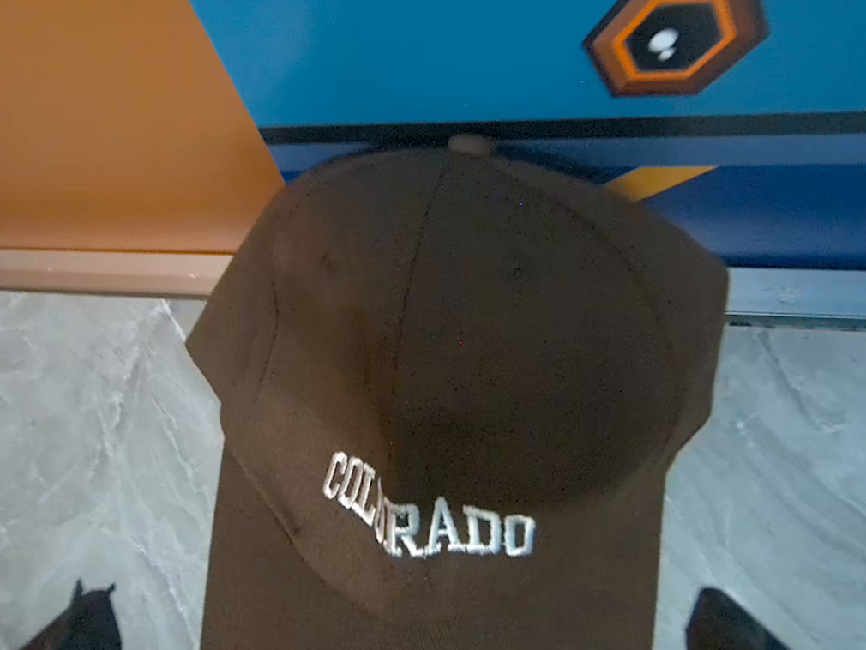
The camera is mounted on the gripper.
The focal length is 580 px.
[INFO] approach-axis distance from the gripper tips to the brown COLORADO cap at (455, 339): 0.068 m.
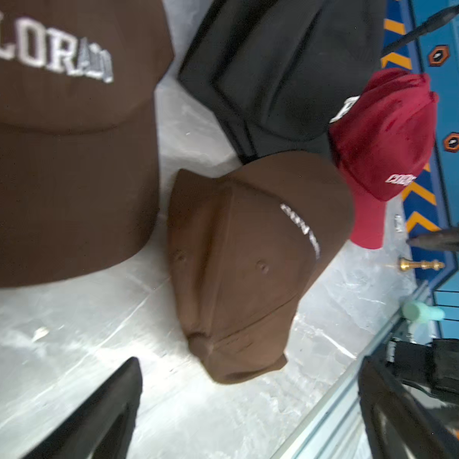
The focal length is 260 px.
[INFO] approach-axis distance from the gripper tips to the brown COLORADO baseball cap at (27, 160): 0.074 m.
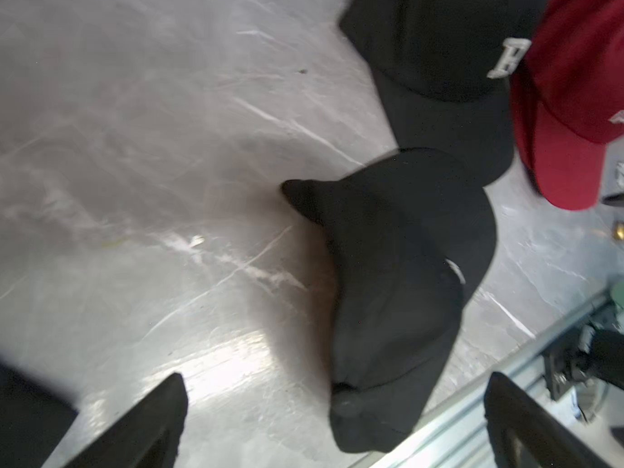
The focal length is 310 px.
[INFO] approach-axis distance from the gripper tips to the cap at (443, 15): 0.199 m.
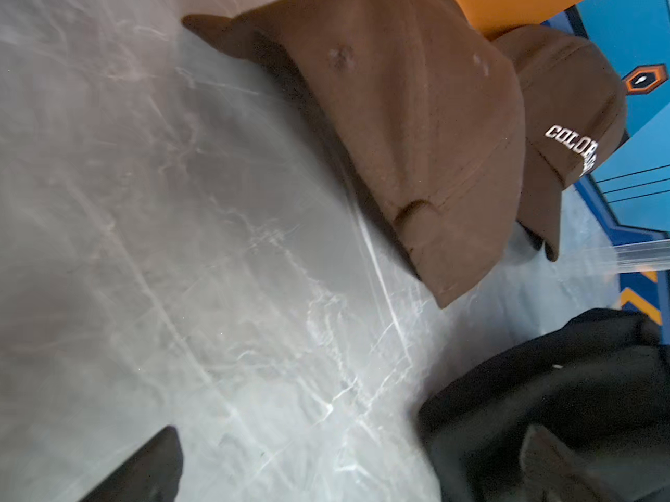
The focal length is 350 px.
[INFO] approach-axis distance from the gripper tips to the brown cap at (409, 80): 0.059 m.
